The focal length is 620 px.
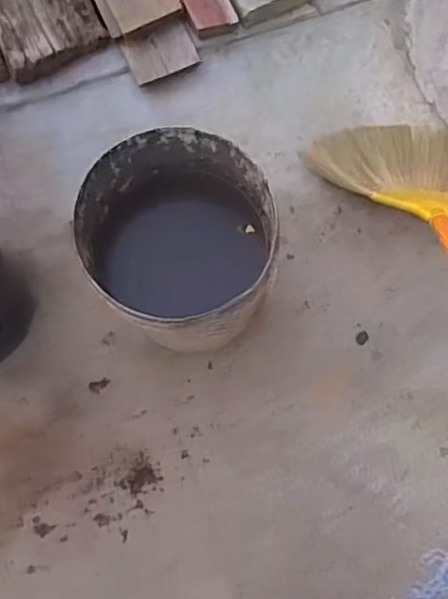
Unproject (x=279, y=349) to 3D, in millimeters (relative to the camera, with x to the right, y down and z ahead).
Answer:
(101, 93, 1145)

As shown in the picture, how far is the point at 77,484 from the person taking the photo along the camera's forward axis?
1.098 meters

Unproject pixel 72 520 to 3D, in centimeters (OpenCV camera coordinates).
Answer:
(-26.6, 38.8, 108.0)

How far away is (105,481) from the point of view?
43.19 inches

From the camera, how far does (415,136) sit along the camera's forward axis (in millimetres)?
1249

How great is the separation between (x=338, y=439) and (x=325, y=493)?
0.097m

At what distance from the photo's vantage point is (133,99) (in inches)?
49.40

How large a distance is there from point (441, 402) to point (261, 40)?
808 millimetres

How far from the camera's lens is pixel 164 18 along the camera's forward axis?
4.081 ft

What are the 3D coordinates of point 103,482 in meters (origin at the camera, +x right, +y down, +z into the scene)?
(-0.214, 0.327, 1.097)

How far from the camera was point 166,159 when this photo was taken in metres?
0.951

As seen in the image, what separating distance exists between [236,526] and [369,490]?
24.4 cm

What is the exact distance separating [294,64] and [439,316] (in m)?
0.591

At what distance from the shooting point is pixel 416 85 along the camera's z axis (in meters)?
1.297

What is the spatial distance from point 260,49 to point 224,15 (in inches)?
4.08

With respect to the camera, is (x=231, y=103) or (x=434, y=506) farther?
(x=231, y=103)

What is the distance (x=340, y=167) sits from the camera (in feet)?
3.804

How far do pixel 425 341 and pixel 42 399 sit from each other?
715 millimetres

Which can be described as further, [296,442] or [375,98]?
[375,98]

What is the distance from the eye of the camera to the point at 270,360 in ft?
3.747
